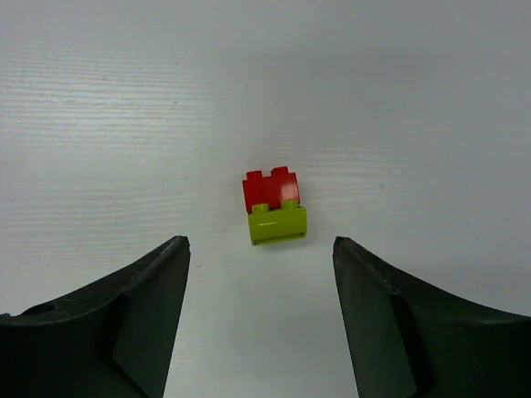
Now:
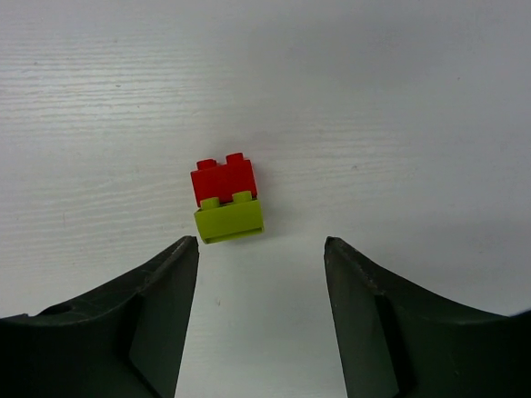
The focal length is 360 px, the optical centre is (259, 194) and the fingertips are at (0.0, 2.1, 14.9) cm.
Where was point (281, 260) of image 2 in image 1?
[315, 266]
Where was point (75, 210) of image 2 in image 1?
[127, 211]
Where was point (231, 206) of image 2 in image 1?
[279, 212]
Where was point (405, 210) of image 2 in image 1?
[425, 228]
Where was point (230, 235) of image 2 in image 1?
[277, 238]
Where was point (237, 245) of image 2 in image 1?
[277, 250]
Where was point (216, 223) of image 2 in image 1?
[266, 226]
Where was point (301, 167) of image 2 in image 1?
[336, 183]
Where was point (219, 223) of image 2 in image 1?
[268, 226]
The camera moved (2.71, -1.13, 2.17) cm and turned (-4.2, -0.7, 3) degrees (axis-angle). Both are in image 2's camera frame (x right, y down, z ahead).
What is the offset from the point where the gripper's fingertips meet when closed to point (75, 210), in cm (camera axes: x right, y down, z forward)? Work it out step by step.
In image 1: (127, 211)
Lens distortion: small
Without the rotation = (127, 211) rotated by (4.2, 0.7, -3) degrees = (133, 191)
Disparity in x = 133 - 75 = 58 px
Pixels from centre = 133 - 259 = -126 px
Depth = (focal length · move right - pixels from centre · move ahead) / disparity = (360 · 2.71 - (-126) · 2.17) / 58 = (975.6 - (-273.42)) / 58 = 1249.02 / 58 = 21.5 cm
Right of the camera = (x - centre x) · depth / focal length = (75 - 259) · 21.5 / 360 = -11.0 cm
Down from the camera = (y - centre y) · depth / focal length = (210 - 194) · 21.5 / 360 = 1.0 cm
Offset = (right, down, depth) - fingertips = (-11.0, 1.0, 21.5) - (0.0, 2.1, 14.9) = (-11.0, -1.1, 6.6) cm
Would the fingertips close on that exact spot? no
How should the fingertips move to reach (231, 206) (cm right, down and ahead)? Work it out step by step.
In image 1: (279, 212)
Lens distortion: small
Without the rotation = (279, 212) rotated by (4.2, 0.7, -3) degrees = (284, 184)
Disparity in x = 284 - 231 = 53 px
Pixels from centre = 284 - 259 = 25 px
Depth = (focal length · move right - pixels from centre · move ahead) / disparity = (360 · 2.71 - 25 · 2.17) / 53 = (975.6 - 54.25) / 53 = 921.35 / 53 = 17.4 cm
Right of the camera = (x - centre x) · depth / focal length = (231 - 259) · 17.4 / 360 = -1.4 cm
Down from the camera = (y - centre y) · depth / focal length = (206 - 194) · 17.4 / 360 = 0.6 cm
Offset = (right, down, depth) - fingertips = (-1.4, 0.6, 17.4) - (0.0, 2.1, 14.9) = (-1.4, -1.5, 2.5) cm
Would the fingertips close on that exact spot? no
